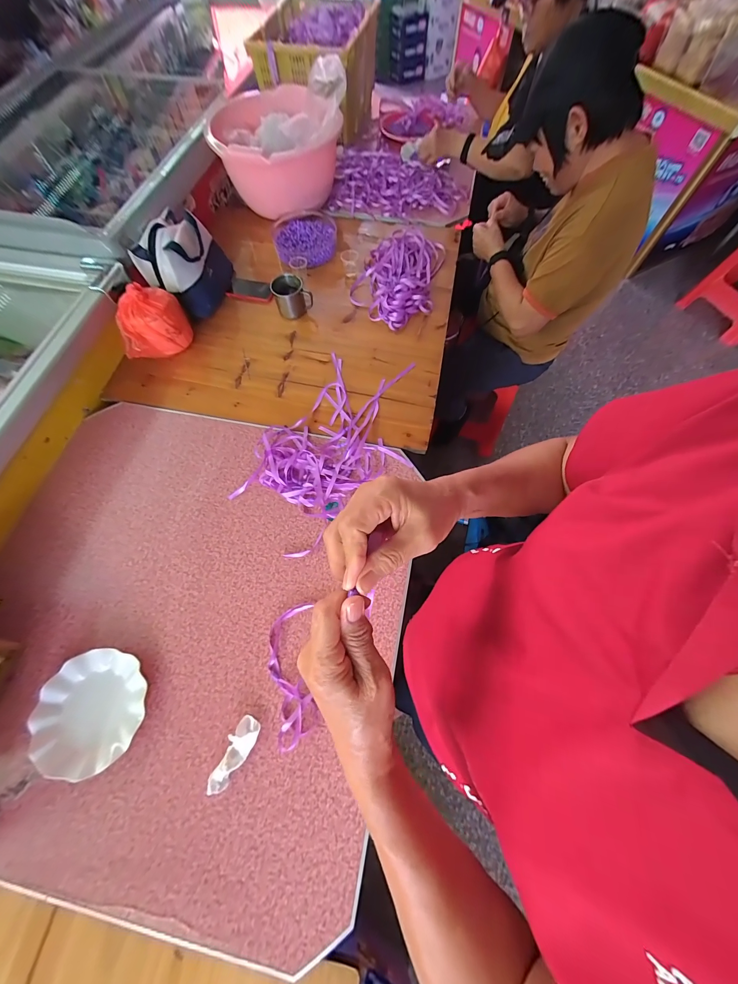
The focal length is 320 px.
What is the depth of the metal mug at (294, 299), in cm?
91.4
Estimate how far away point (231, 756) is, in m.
0.522
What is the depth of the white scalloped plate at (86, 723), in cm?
54.8
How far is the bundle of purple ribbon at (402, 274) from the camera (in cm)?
95.3
